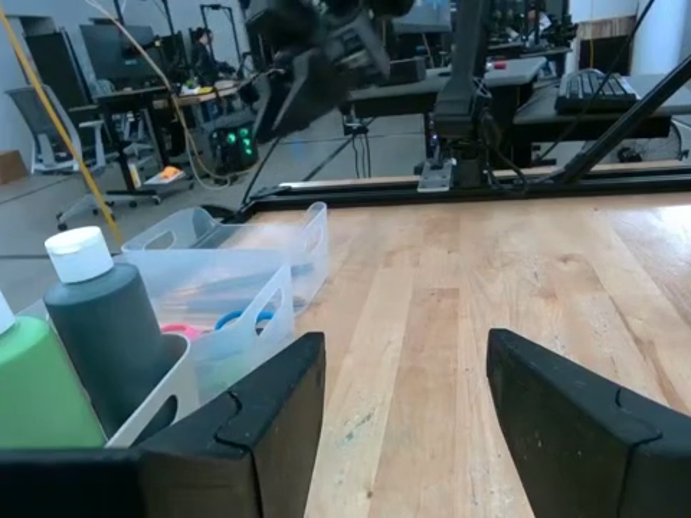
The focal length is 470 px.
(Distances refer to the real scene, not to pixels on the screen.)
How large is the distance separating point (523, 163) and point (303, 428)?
1072mm

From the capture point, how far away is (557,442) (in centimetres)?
7.3

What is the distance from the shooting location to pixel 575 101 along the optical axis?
92.7cm

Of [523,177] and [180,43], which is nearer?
[523,177]

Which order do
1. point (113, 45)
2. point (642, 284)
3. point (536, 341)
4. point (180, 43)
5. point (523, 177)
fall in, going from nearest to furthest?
point (536, 341) < point (642, 284) < point (523, 177) < point (113, 45) < point (180, 43)

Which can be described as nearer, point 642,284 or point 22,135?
point 642,284

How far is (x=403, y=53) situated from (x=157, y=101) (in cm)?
346.5

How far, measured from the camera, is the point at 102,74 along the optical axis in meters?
3.565

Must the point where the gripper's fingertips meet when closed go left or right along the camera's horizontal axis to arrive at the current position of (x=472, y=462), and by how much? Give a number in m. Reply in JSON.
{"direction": "right", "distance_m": 0.065}

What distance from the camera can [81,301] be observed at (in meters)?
0.246

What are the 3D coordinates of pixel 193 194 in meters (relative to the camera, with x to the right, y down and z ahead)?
(-1.341, -0.565, 4.166)

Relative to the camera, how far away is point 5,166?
5210mm

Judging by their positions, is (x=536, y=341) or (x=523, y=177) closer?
(x=536, y=341)

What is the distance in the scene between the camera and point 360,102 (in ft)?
3.683

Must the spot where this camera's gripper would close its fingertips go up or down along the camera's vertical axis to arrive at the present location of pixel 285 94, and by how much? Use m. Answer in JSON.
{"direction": "up", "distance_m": 0.180}

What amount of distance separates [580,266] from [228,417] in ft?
1.657

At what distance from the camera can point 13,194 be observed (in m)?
4.968

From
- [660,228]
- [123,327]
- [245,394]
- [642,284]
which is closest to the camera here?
[245,394]

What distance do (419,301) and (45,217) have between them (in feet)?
14.840

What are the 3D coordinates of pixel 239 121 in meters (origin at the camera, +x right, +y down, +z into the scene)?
(-1.081, -1.405, 4.812)

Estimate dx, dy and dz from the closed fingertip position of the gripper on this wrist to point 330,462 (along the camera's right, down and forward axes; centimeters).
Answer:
(-2.3, 11.1, 19.0)

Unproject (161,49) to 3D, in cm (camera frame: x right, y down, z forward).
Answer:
(-167.7, -191.4, 430.4)

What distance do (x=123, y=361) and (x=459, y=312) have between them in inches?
11.52

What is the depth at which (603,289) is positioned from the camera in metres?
0.444

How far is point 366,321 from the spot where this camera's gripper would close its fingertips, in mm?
343

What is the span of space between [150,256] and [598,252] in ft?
1.574

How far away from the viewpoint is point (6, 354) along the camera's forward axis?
198mm
